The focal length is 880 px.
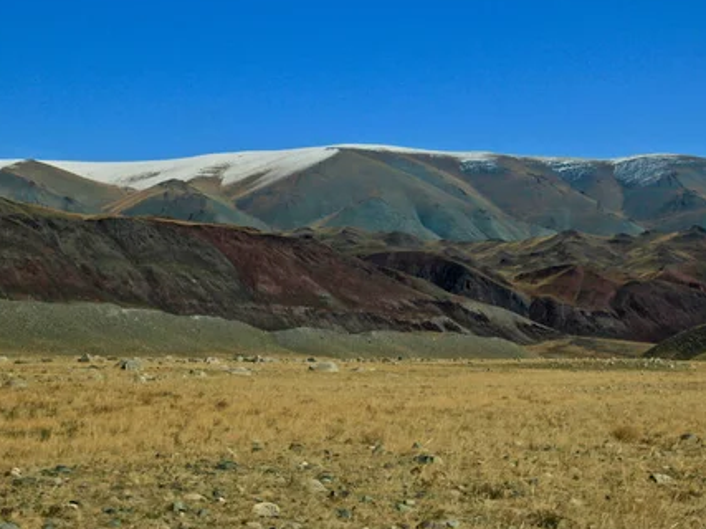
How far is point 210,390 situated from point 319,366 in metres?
25.1

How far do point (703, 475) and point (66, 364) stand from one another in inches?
1621

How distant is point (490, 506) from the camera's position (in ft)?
41.6

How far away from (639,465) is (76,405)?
48.5 ft

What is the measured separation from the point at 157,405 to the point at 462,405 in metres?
9.89

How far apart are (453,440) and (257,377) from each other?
23446 mm

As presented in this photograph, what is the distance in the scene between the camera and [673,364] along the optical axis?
248 feet

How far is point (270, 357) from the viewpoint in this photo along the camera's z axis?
77977 mm

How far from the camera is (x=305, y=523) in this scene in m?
11.1

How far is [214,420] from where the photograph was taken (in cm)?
2147

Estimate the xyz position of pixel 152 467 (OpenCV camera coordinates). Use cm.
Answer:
(-340, 344, 1481)

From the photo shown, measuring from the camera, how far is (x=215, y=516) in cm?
1124

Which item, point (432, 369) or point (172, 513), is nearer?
point (172, 513)

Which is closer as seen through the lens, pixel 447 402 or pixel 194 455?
pixel 194 455

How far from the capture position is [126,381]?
35.6 meters

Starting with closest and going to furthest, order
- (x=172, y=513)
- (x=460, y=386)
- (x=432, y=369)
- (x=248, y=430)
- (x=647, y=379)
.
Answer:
(x=172, y=513), (x=248, y=430), (x=460, y=386), (x=647, y=379), (x=432, y=369)

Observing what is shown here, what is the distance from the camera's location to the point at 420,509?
12.3m

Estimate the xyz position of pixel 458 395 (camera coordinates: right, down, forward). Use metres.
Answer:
(3.96, 4.93, 33.24)

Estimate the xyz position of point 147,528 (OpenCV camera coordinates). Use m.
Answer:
(-2.45, 3.16, 10.42)

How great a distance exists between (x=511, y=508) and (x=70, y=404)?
615 inches

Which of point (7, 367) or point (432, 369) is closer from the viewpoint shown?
point (7, 367)

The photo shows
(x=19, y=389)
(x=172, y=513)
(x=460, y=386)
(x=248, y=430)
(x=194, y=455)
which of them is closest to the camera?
(x=172, y=513)

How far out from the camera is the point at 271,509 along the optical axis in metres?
11.7
